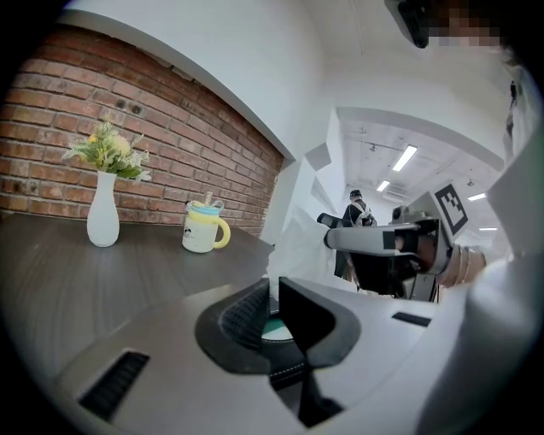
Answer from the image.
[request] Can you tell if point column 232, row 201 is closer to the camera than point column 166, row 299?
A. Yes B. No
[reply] B
